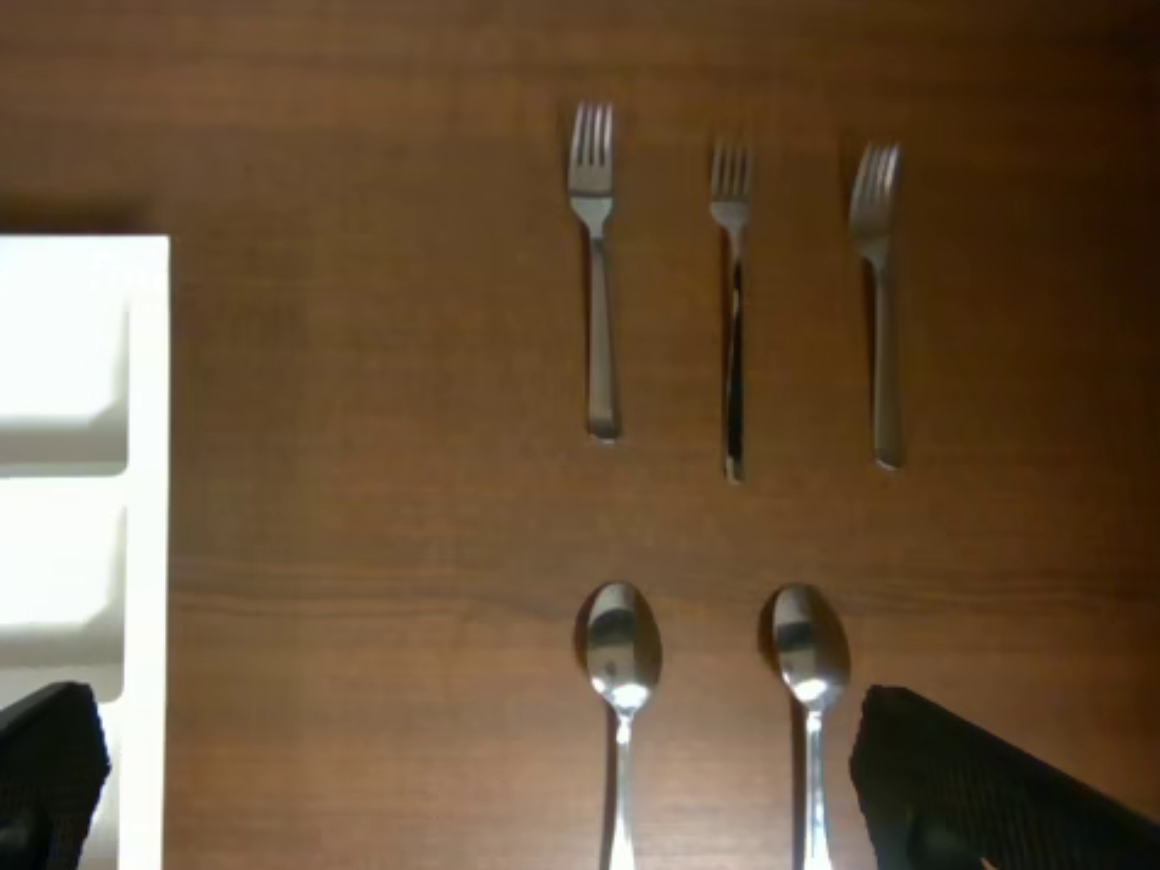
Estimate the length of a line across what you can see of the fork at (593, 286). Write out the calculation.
Real size ≈ 19.9 cm
Edges: (588, 103), (598, 439)
Size in the image = √((598 - 588)² + (439 - 103)²) = 336 px
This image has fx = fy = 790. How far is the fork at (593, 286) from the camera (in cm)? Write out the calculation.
Depth = focal length × real size / size in the image = 790 × 19.9 / 336 = 46.8 cm
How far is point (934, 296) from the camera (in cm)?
47.3
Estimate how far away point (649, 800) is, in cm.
41.7
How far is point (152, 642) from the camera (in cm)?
35.3
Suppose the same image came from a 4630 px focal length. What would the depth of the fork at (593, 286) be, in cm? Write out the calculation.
Depth = focal length × real size / size in the image = 4630 × 19.9 / 336 = 274.2 cm
